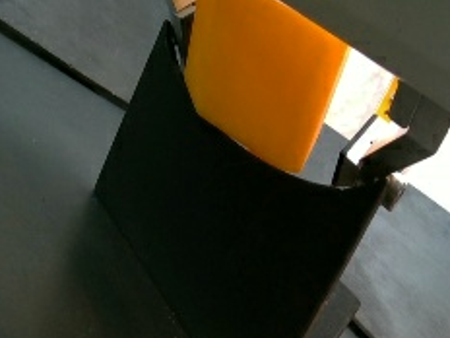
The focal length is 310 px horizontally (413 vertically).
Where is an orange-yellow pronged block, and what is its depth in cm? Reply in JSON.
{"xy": [258, 70], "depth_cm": 10.8}
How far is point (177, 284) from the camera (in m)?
0.125
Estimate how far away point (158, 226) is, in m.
0.135
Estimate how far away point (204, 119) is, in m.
0.126
